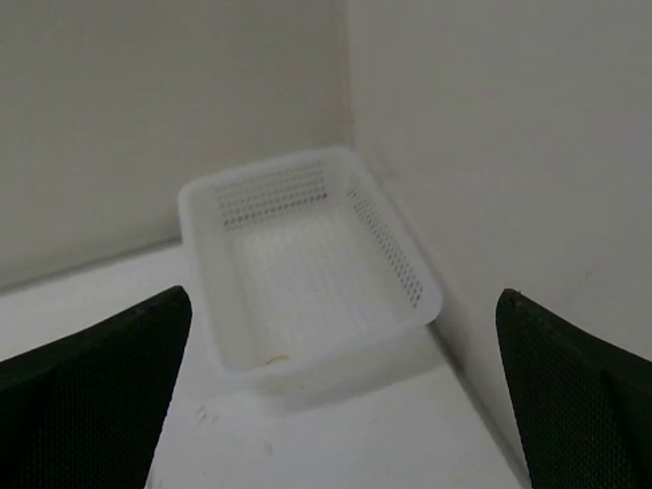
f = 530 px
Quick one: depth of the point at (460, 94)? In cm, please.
Around 47.7 centimeters

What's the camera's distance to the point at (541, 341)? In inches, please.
Around 4.3 inches

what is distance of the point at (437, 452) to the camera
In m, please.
Around 0.563 meters

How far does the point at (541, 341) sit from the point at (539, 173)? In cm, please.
Around 32.6 centimeters

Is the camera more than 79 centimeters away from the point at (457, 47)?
No

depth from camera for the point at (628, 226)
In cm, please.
Around 32.7 centimeters

